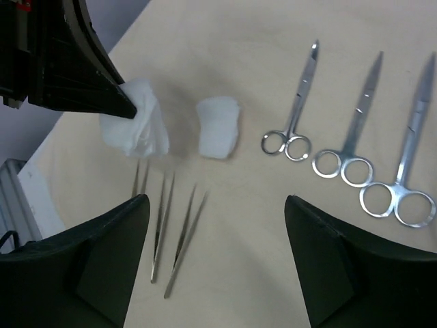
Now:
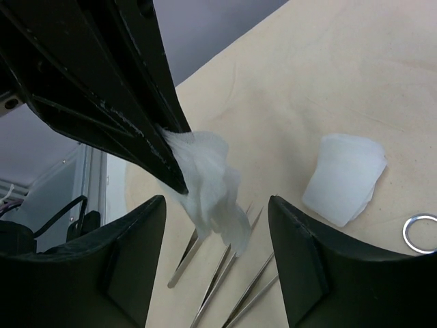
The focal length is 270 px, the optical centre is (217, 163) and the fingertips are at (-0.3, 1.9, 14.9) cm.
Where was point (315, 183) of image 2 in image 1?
[203, 138]
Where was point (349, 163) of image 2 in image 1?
[219, 116]
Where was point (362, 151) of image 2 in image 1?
[224, 106]
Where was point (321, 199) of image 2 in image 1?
[210, 147]
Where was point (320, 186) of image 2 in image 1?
[206, 138]
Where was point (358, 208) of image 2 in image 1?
[231, 142]
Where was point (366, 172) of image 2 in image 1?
[229, 118]
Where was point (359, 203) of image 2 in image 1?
[231, 138]
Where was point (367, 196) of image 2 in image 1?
[234, 133]
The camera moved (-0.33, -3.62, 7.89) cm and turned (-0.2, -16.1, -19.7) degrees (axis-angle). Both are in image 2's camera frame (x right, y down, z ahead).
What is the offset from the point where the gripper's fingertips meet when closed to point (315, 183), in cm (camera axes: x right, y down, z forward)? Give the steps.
Match in image 1: (203, 138)
Lens distortion: small
Without the rotation = (203, 138) rotated by (0.2, 16.1, 19.7) degrees = (288, 146)
Shift in y = 146 - 183 = -37 px
Pixels from centre = 146 - 163 = -17 px
Depth = (focal length · move down - pixels from centre · move ahead) / shift = (270 · (-3.62) - (-17) · 7.89) / (-37) = (-977.4 - (-134.13)) / (-37) = -843.27 / (-37) = 22.8 cm
Right of the camera = (x - centre x) · depth / focal length = (315 - 217) · 22.8 / 270 = 8.3 cm
Down from the camera = (y - centre y) · depth / focal length = (183 - 163) · 22.8 / 270 = 1.7 cm
From the fingertips = (right, down, depth) - fingertips = (8.3, 1.7, 22.8) - (-0.3, 1.9, 14.9) = (8.6, -0.2, 7.9) cm
Would the fingertips close on that exact spot? no
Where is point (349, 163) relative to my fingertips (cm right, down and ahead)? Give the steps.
Match in image 1: (219, 116)
Lens distortion: small, but there's too little parallax to triangulate reliably
Depth ≈ 21.6 cm
Right of the camera = (x - centre x) · depth / focal length = (349 - 217) · 21.6 / 270 = 10.6 cm
Down from the camera = (y - centre y) · depth / focal length = (163 - 163) · 21.6 / 270 = 0.0 cm
From the fingertips = (right, down, depth) - fingertips = (10.6, 0.0, 21.6) - (-0.3, 1.9, 14.9) = (10.9, -1.9, 6.7) cm
Would the fingertips close on that exact spot? no
